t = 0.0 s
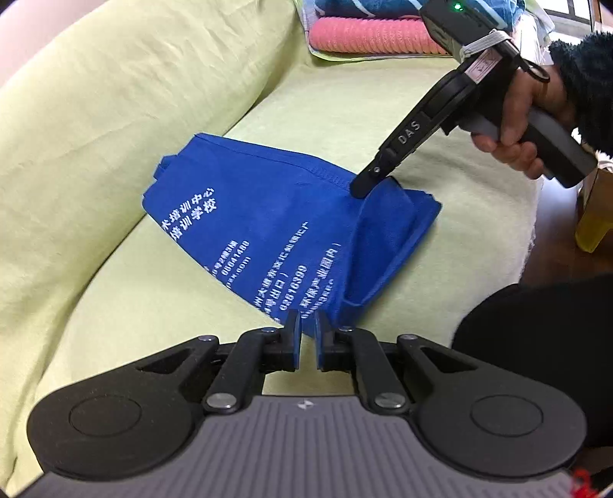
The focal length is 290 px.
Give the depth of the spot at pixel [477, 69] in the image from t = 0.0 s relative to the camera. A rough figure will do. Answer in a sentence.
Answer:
It's roughly 0.13 meters from the lens.
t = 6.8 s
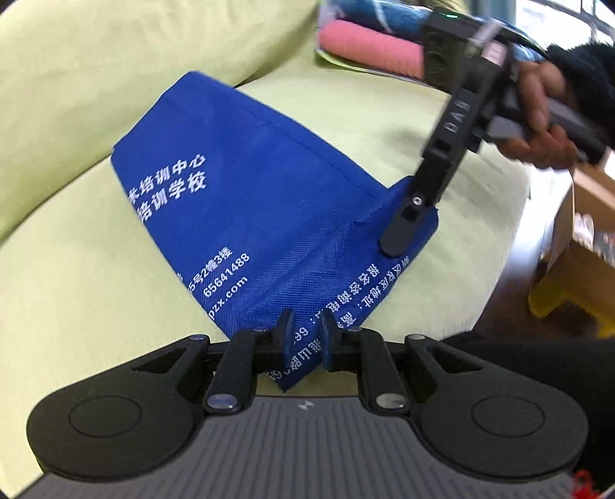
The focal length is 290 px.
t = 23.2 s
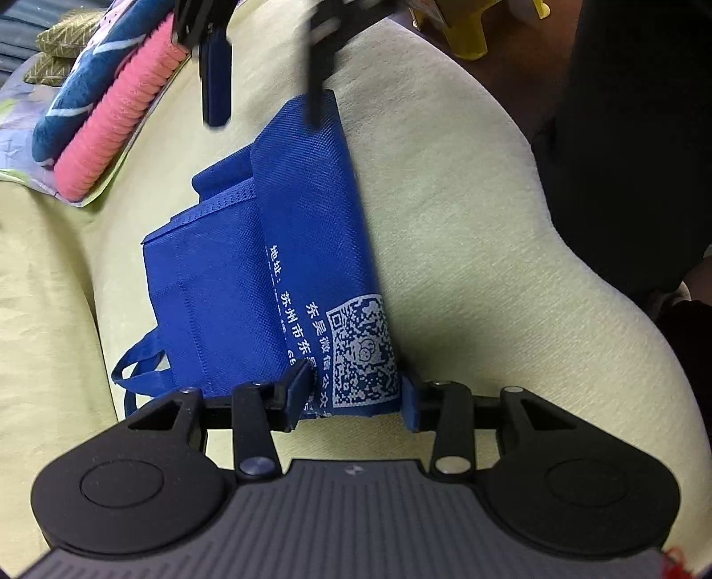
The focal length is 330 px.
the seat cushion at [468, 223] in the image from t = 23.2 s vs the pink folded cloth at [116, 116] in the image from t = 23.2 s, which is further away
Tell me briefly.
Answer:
The pink folded cloth.
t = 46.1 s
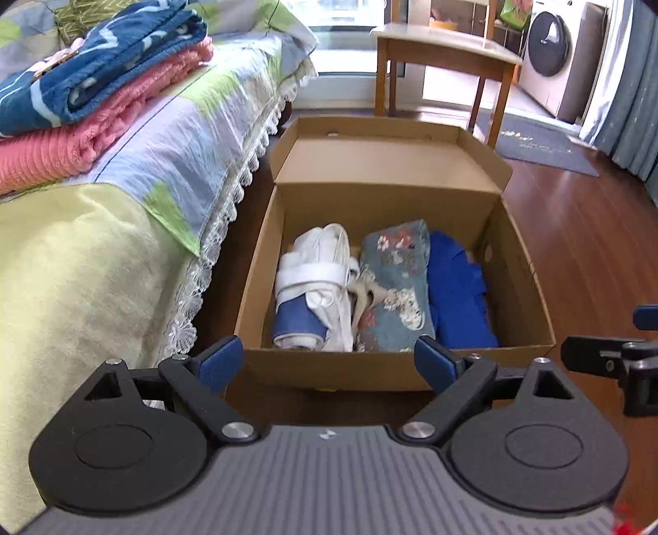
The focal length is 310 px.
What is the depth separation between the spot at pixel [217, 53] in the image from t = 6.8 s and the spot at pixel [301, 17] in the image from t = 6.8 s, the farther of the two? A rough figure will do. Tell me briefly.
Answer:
0.09 meters farther.
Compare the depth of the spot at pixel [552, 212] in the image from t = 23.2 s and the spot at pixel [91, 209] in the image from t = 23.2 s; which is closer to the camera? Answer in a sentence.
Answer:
That's the spot at pixel [552, 212] in the image from t = 23.2 s.
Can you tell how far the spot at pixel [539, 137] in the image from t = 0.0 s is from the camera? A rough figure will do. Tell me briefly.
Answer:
Roughly 0.15 meters.
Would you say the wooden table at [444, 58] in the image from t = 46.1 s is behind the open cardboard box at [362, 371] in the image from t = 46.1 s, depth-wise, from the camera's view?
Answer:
Yes
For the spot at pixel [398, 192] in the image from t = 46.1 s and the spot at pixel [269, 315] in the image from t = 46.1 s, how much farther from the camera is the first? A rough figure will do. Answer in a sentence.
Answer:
I'd say 0.06 meters.
